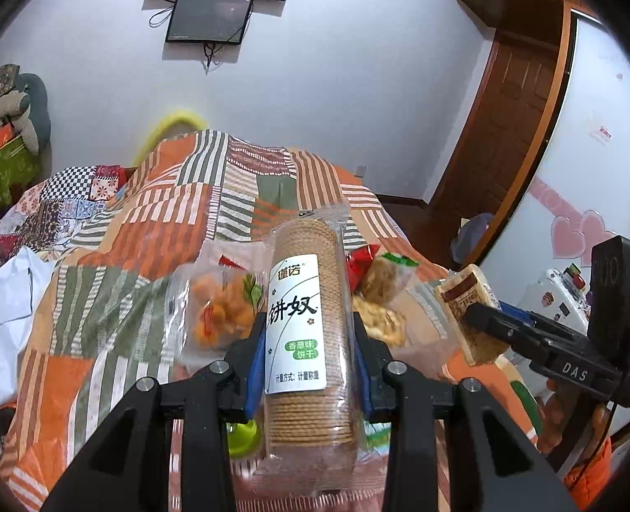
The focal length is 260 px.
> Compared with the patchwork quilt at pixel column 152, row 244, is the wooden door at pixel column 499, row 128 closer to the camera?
no
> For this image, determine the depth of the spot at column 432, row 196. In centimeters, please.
Around 218.5 centimeters.
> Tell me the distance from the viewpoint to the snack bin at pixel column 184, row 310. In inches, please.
Its depth is about 6.3 inches.
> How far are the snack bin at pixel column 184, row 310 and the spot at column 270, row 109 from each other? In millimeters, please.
approx 1442 millimeters
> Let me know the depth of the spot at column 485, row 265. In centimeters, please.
The camera is 119.4 centimeters from the spot at column 485, row 265.
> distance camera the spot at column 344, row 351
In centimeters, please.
About 9.0 centimeters.
